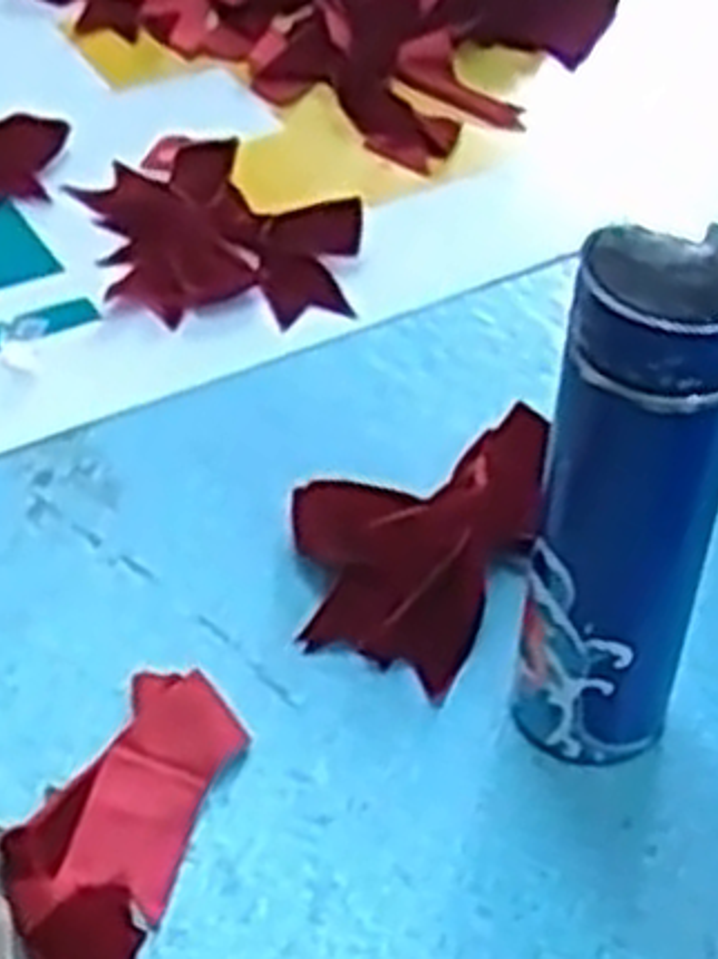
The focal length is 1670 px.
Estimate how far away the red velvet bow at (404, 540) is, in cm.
72.9
